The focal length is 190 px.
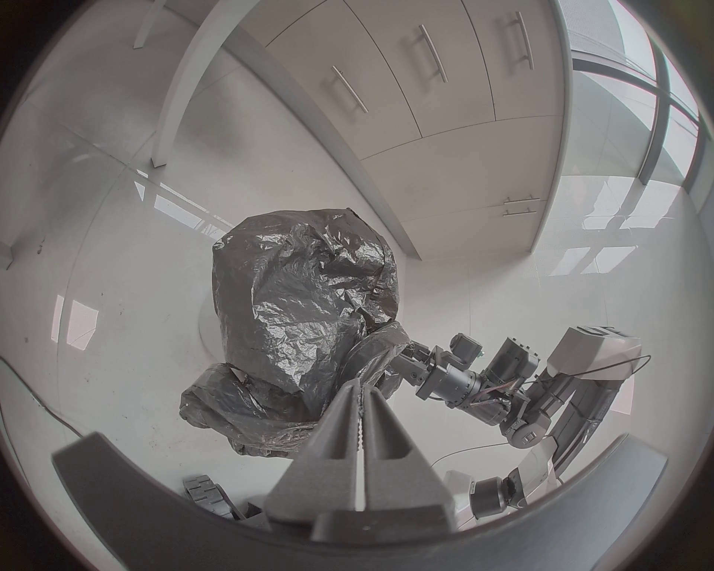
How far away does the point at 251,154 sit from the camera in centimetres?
37.8

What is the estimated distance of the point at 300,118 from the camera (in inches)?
19.81

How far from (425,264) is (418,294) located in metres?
0.199

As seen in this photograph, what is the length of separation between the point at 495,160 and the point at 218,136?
77.3cm

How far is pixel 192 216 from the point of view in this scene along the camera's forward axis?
0.278 metres

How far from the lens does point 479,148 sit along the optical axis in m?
0.448

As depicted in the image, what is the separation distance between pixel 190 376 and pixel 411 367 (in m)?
0.369

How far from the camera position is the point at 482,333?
2.859ft

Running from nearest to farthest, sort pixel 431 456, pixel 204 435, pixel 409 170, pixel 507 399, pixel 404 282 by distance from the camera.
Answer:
pixel 507 399 < pixel 204 435 < pixel 409 170 < pixel 431 456 < pixel 404 282

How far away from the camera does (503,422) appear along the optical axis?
194 millimetres

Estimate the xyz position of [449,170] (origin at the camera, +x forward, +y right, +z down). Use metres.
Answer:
(0.560, 0.317, -0.394)

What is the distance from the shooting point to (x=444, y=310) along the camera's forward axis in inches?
40.38

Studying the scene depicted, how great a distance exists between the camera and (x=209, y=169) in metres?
0.296

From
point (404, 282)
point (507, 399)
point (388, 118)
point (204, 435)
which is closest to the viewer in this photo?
point (507, 399)

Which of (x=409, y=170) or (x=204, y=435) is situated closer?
(x=204, y=435)

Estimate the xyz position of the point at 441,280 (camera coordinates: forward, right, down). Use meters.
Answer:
(1.092, 0.509, -0.037)

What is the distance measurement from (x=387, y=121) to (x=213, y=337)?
2.245 feet

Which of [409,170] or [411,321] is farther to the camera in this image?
[411,321]

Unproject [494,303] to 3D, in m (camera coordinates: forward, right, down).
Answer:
(0.886, 0.729, 0.093)

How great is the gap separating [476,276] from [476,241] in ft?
0.665

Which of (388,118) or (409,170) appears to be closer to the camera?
(388,118)

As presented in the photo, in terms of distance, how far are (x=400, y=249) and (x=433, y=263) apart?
0.741ft

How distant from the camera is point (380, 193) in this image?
2.388 ft
